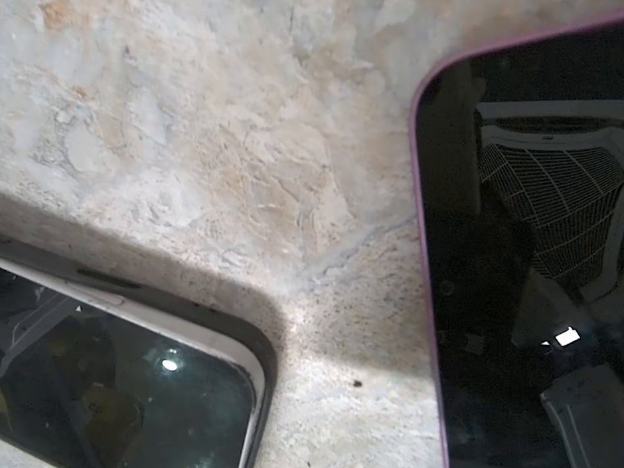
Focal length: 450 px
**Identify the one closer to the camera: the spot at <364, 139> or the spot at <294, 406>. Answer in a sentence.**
Measured from the camera, the closer of the spot at <364, 139> and the spot at <294, 406> is the spot at <364, 139>.

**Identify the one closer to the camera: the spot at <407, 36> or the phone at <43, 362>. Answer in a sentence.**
Measured from the camera, the closer of the spot at <407, 36> and the phone at <43, 362> is the spot at <407, 36>.

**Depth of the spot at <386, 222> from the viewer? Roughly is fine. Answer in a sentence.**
In camera coordinates, the spot at <386, 222> has a depth of 4 in.

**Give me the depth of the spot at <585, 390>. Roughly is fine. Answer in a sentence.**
Relative to the camera, the spot at <585, 390> sits at a depth of 4 in.

